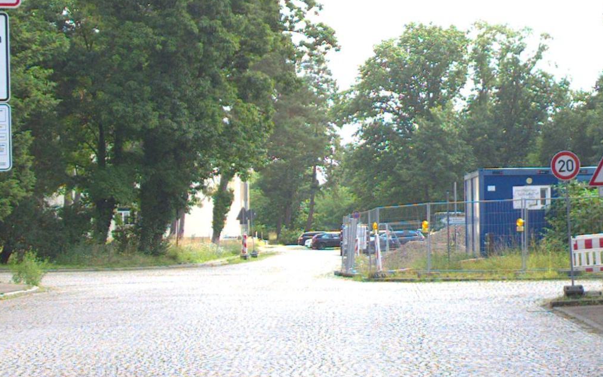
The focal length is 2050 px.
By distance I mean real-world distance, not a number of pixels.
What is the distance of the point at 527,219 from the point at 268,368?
37654mm

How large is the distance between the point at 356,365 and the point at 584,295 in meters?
19.6

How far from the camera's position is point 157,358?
913 inches

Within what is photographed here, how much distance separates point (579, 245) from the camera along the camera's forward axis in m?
56.5

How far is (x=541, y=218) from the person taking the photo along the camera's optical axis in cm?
5280

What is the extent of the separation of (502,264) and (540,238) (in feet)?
11.3

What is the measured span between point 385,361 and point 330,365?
0.86m

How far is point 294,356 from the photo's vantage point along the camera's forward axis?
24.1m

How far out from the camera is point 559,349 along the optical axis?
26.7m

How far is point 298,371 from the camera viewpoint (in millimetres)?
21684

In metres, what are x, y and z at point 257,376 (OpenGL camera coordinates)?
(-0.45, -1.89, -20.83)

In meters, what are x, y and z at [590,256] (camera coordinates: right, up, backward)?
(7.34, -1.71, -52.00)

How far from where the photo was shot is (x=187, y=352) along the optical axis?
2457 centimetres

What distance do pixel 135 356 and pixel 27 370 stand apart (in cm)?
226

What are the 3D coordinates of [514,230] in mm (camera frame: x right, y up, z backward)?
(6134, -1197, -59113)

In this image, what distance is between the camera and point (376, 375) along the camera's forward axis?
21.3 m

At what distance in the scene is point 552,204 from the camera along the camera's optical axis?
56.1 m
